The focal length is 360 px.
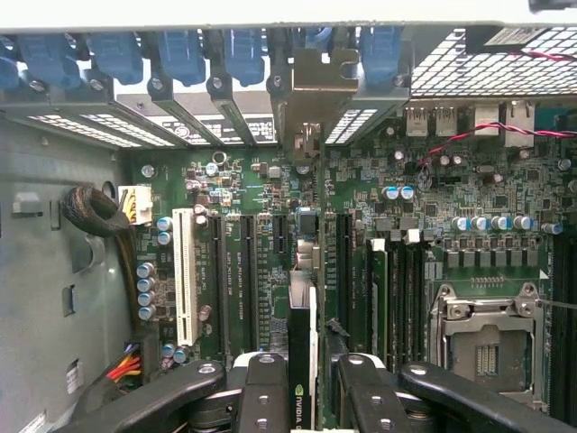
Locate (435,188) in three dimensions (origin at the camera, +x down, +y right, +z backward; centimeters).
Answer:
(-2.1, 9.6, -23.0)

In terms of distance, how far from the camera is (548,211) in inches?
9.09

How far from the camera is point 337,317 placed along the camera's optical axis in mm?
231

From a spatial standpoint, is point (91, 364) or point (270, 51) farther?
point (91, 364)

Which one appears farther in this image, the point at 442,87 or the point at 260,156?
the point at 260,156

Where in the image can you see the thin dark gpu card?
[301,330]

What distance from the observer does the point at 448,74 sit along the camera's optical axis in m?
0.156

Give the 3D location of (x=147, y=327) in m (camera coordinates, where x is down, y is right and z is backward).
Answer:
(0.069, -0.091, -0.230)

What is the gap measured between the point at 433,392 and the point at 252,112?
11.8 cm

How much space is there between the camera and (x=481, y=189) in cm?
23.0

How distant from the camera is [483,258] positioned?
23.0cm

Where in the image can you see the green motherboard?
[432, 180]

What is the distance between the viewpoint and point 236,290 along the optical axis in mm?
233

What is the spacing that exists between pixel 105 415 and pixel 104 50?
0.099 metres

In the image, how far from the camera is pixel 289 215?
231 mm

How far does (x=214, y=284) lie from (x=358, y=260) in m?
0.095

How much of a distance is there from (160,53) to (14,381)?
137 mm

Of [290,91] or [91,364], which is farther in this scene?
[91,364]

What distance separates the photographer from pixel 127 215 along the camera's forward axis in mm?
200
